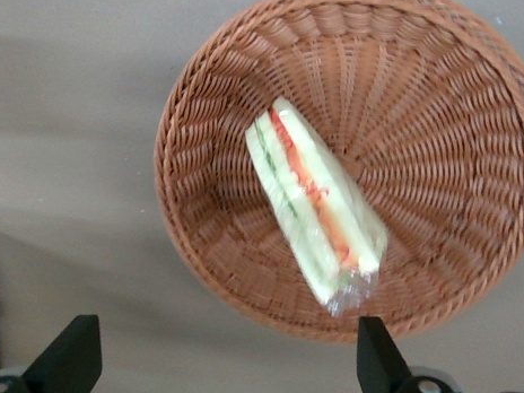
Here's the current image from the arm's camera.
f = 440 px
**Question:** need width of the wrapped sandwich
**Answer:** 2.4 inches.

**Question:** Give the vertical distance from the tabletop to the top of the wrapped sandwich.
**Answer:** 5.2 inches.

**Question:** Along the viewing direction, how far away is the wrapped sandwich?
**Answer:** 11.2 inches.

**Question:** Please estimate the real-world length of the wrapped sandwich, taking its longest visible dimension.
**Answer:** 6.0 inches.

